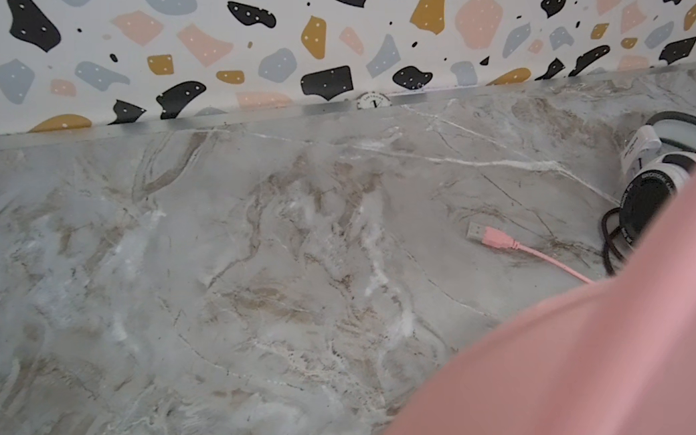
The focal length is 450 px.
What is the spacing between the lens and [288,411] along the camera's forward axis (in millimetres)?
316

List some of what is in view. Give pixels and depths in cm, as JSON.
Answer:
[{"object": "white headset", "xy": [661, 167], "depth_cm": 37.4}]

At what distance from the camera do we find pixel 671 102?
56.1 cm

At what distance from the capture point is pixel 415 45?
20.46 inches

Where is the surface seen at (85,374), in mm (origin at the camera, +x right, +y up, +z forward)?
(-182, -105, 326)

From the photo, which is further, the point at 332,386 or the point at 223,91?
the point at 223,91

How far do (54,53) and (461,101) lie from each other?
385mm

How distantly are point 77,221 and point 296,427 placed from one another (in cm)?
24.3

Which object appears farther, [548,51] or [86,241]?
[548,51]

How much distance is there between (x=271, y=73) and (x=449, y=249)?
251mm

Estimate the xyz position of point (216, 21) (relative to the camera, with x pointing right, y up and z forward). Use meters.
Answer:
(-0.113, 0.158, 0.448)

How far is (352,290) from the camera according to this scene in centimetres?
37.6

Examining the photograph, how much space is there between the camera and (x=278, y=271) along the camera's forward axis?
0.383 metres

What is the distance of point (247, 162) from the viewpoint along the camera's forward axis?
0.449m

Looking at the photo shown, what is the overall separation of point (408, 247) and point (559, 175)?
0.197 metres

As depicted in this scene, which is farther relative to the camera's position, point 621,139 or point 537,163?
point 621,139

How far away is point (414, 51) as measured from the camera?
522 mm

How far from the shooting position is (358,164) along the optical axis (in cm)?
45.9
